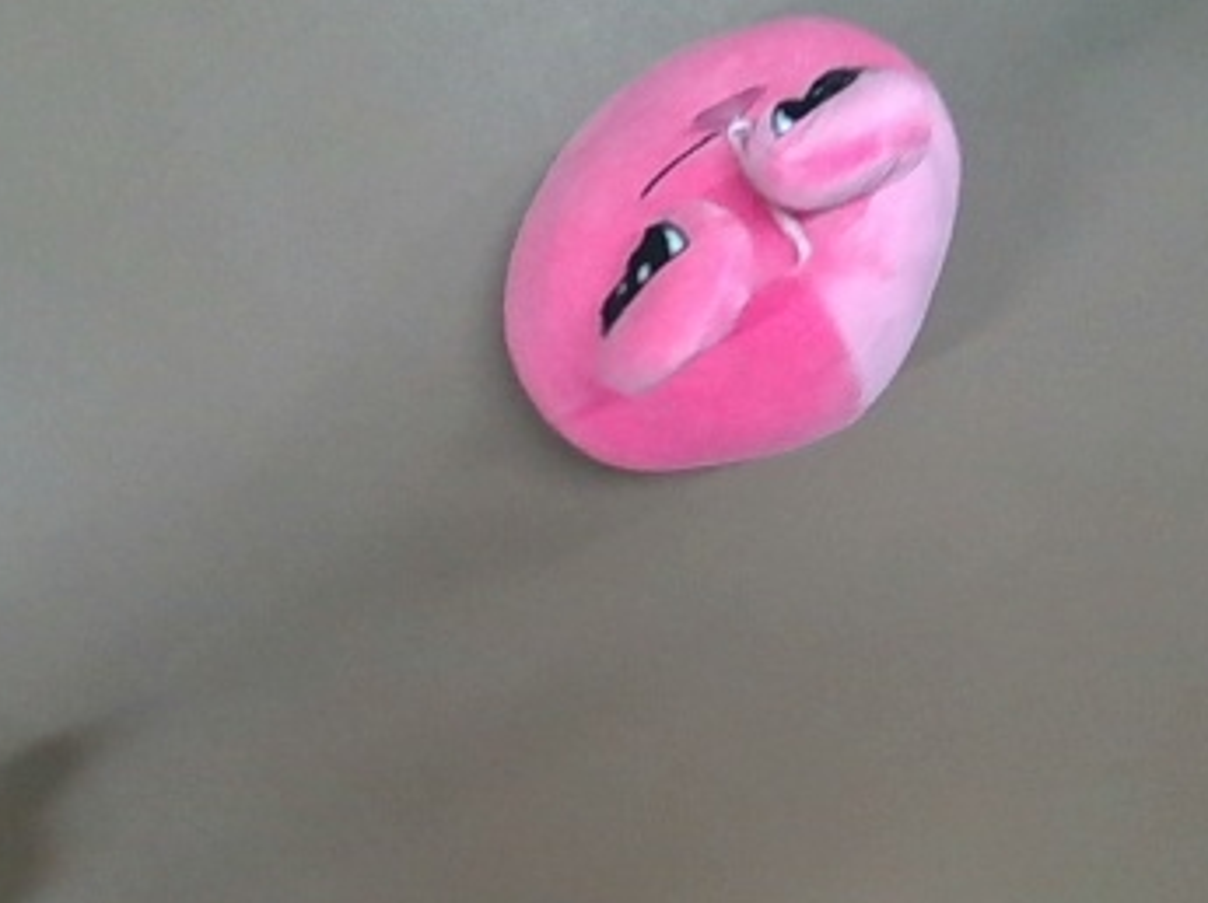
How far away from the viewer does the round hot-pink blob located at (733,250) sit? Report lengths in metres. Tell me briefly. The depth of the round hot-pink blob located at (733,250) is 0.415 m.
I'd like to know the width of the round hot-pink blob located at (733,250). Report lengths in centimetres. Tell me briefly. The width across the round hot-pink blob located at (733,250) works out to 17.9 cm.
